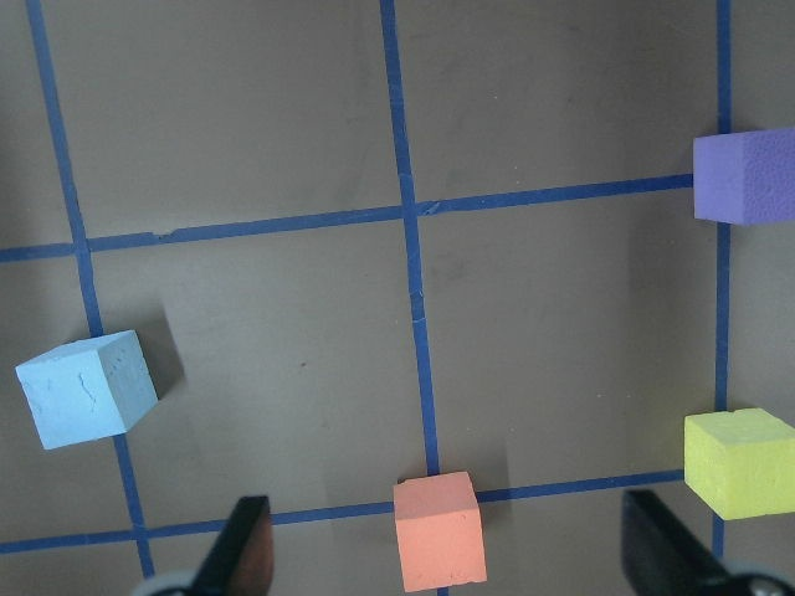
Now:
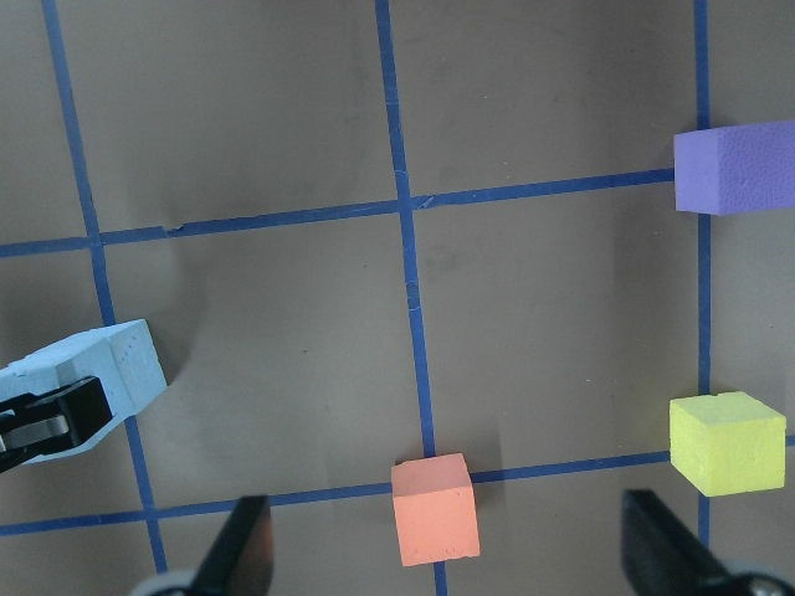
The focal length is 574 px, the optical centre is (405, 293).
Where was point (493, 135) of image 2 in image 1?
[503, 138]
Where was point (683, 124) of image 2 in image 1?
[704, 127]
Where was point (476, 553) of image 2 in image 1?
[482, 578]
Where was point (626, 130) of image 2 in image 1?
[643, 134]
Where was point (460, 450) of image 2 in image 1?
[465, 468]
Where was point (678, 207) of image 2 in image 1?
[697, 216]
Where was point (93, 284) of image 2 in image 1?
[80, 293]
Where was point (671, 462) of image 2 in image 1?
[685, 481]
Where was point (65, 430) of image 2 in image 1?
moved
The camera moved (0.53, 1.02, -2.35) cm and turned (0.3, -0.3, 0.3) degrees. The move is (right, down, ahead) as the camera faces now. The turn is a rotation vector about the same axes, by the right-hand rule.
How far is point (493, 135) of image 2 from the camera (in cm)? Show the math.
In image 1: (503, 138)
Lens distortion: small
Corrected for the turn = (503, 138) rotated by (-0.3, 0.3, -0.3) degrees = (505, 141)
Shift in x = 505 - 493 = 12 px
Pixels from centre = 505 - 405 = 100 px
Depth = (focal length × move right - pixels from centre × move ahead) / shift = (574 × 0.53 - 100 × (-2.35)) / 12 = (304.22 - (-235)) / 12 = 539.22 / 12 = 44.9 cm
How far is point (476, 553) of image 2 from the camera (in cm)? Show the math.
In image 1: (482, 578)
Lens distortion: small
Corrected for the turn = (482, 578) rotated by (-0.3, 0.3, -0.3) degrees = (487, 582)
Shift in y = 582 - 553 = 29 px
Pixels from centre = 582 - 293 = 289 px
Depth = (focal length × move down - pixels from centre × move ahead) / shift = (574 × 1.02 - 289 × (-2.35)) / 29 = (585.48 - (-679.15)) / 29 = 1264.63 / 29 = 43.6 cm
